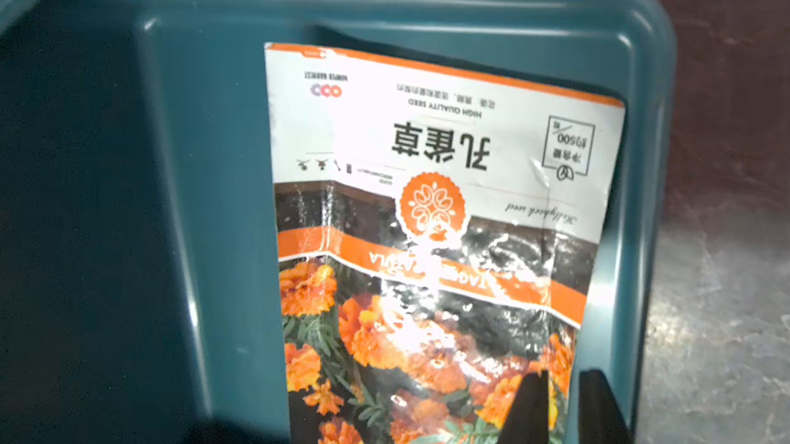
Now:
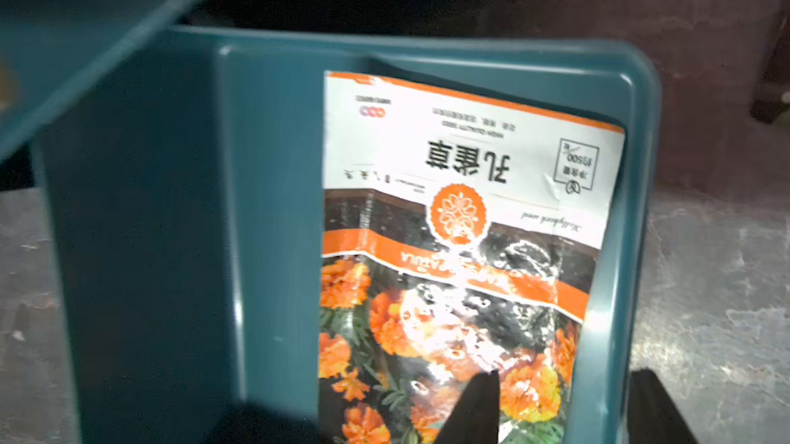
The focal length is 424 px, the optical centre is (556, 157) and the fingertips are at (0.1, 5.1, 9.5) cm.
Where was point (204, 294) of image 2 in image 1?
[153, 303]
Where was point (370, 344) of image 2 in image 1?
[341, 354]
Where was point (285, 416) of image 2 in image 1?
[256, 432]
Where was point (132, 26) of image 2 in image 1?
out of view
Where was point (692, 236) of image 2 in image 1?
[743, 232]
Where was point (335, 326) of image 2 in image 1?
[301, 335]
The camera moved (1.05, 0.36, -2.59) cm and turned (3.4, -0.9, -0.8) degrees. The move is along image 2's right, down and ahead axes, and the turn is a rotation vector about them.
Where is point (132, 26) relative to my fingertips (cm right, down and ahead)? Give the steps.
In image 1: out of view, so can't triangulate
Depth by eye ≈ 9.7 cm
Right of the camera ≈ -9.8 cm
Down from the camera ≈ -2.8 cm
From the fingertips = (right, down, depth) - fingertips = (-9.8, -2.8, 9.7) - (0.1, 5.1, 9.5) = (-9.9, -7.9, 0.2) cm
Would the fingertips close on that exact spot? no
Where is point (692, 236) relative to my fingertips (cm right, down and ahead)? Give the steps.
In image 1: (743, 232)
Lens distortion: small
With the camera's turn undone = (743, 232) rotated by (-3.4, 0.9, 0.8) degrees = (752, 262)
Disparity in x = 752 - 692 = 60 px
Pixels from centre = 752 - 556 = 196 px
Depth = (focal length * move right - pixels from centre * move ahead) / disparity = (424 * 1.05 - 196 * (-2.59)) / 60 = (445.2 - (-507.64)) / 60 = 952.84 / 60 = 15.9 cm
Right of the camera ≈ 5.1 cm
Down from the camera ≈ 2.8 cm
From the fingertips = (right, down, depth) - fingertips = (5.1, 2.8, 15.9) - (0.1, 5.1, 9.5) = (5.0, -2.3, 6.4) cm
Would the fingertips close on that exact spot? no
